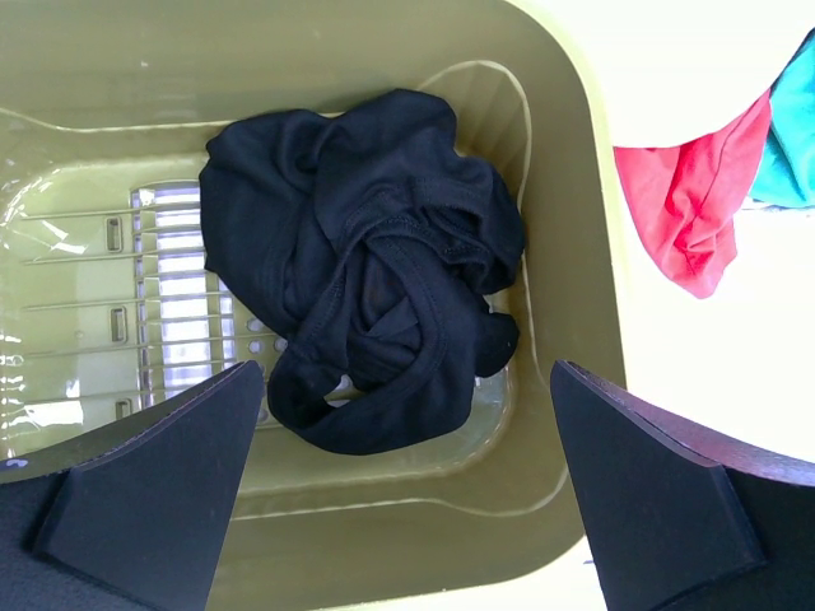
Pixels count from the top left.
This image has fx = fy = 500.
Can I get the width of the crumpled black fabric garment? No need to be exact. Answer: My estimate is 18 cm.
